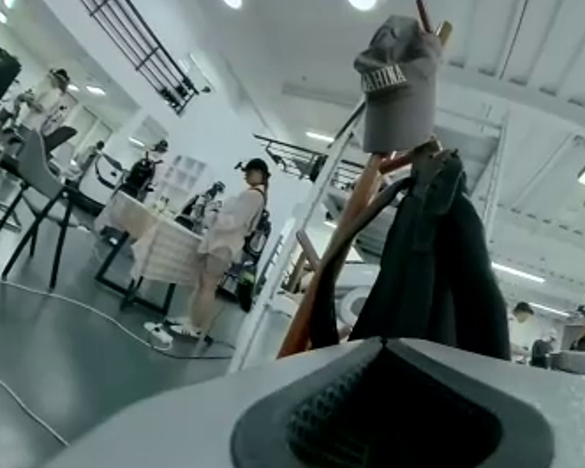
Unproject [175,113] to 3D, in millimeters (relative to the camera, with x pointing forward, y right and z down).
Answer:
(5368, -2565, -2430)

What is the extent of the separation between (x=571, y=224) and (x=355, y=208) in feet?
12.38

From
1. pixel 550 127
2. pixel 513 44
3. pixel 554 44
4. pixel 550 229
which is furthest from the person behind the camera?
pixel 550 229

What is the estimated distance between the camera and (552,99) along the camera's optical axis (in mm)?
1110

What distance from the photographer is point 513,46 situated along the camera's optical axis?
41.14 inches

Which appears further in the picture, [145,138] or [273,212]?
[145,138]

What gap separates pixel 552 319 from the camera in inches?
129.16

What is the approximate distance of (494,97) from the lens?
4.341 ft

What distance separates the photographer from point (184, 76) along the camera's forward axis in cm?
518.1

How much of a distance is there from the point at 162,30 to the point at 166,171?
2.71 m

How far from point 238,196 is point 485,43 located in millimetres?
2145

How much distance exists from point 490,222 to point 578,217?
9.829 ft

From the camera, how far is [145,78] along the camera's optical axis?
14.947ft

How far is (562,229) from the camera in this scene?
91.03 inches

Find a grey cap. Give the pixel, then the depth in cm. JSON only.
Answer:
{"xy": [393, 83], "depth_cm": 31.4}

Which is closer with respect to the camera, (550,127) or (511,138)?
(550,127)

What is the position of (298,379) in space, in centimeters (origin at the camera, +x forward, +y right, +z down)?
(7.9, 0.0, 4.5)

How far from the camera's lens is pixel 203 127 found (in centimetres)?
515.9

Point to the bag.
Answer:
[427,259]
